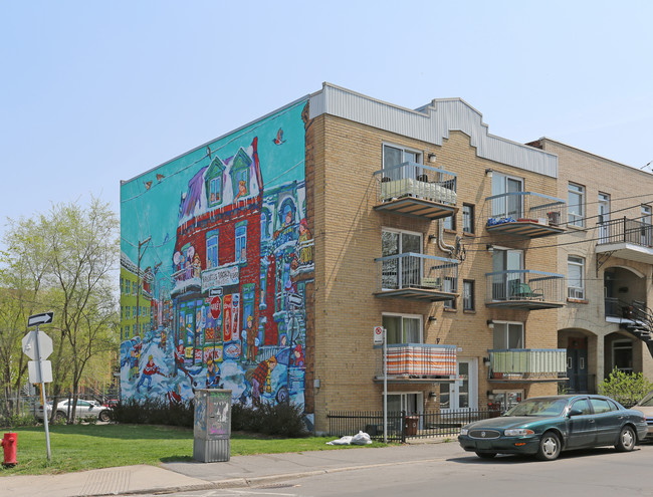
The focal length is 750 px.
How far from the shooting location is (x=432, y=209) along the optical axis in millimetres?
24719

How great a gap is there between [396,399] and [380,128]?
9.03 meters

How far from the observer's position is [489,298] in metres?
27.6

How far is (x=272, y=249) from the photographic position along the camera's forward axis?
84.0ft

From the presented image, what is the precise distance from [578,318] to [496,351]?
6689mm

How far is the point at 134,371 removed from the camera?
33500 mm

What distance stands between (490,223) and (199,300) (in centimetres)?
1159

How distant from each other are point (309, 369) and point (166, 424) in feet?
27.0

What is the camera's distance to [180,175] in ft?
104

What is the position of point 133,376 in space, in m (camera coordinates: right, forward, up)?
(-8.68, 33.53, -5.73)

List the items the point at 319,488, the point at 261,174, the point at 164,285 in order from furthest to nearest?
the point at 164,285, the point at 261,174, the point at 319,488

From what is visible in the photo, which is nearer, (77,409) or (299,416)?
(299,416)

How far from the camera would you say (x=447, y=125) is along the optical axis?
2727cm

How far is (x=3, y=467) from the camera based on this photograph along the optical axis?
568 inches

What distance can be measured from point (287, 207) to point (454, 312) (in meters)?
7.02

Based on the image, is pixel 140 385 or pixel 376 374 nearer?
pixel 376 374

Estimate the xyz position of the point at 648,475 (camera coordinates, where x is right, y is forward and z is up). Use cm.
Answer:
(580, 1345, -409)

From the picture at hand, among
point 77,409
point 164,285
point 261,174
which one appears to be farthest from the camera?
point 77,409

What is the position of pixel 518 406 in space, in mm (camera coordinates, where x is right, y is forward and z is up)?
(4553, 17672, -3733)

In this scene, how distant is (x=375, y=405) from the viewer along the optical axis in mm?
23703

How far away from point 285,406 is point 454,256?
8.43 meters

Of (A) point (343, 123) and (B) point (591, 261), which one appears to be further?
(B) point (591, 261)

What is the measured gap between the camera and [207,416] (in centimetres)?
1557
